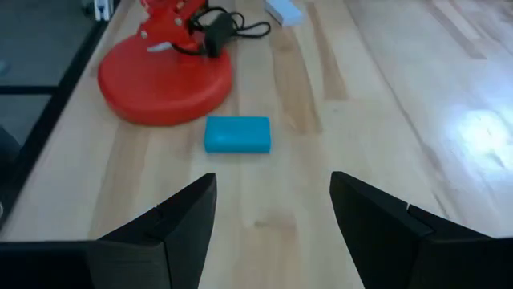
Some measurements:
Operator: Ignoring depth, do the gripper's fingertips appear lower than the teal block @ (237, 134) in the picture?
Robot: yes
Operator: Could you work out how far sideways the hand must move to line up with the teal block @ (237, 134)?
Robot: left by 2.8 cm
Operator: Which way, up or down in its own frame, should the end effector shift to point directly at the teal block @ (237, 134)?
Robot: down
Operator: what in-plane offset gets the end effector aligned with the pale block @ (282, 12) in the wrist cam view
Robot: right by 2.8 cm, up by 10.1 cm
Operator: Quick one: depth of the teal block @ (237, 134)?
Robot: 24.8 cm
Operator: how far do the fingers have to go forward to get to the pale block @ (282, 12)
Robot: 33.4 cm
